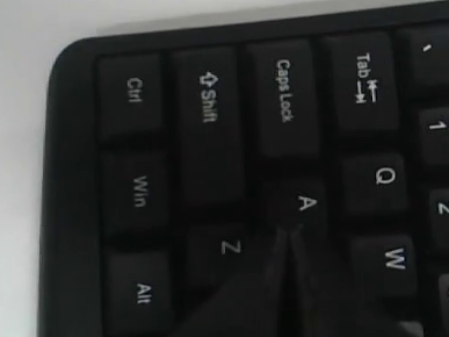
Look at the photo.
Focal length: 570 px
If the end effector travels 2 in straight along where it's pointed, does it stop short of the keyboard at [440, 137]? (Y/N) N
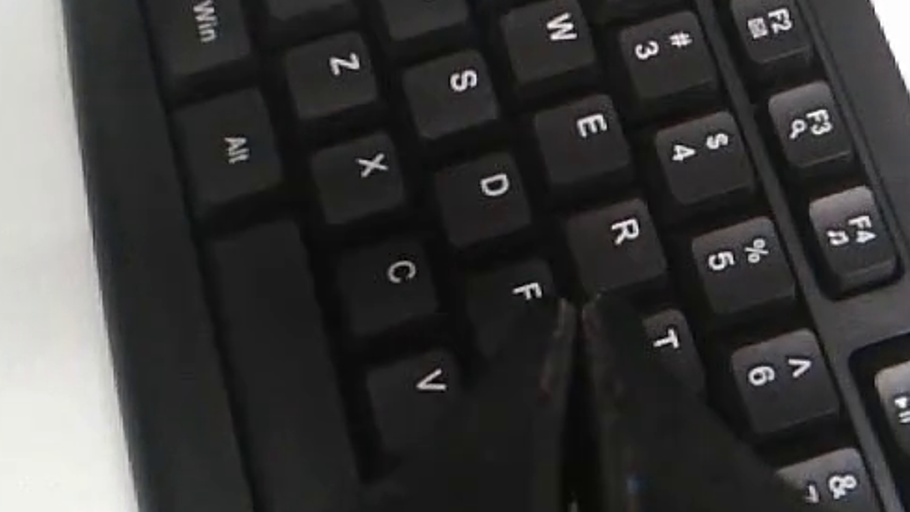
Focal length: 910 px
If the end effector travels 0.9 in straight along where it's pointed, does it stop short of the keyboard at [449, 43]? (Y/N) Y
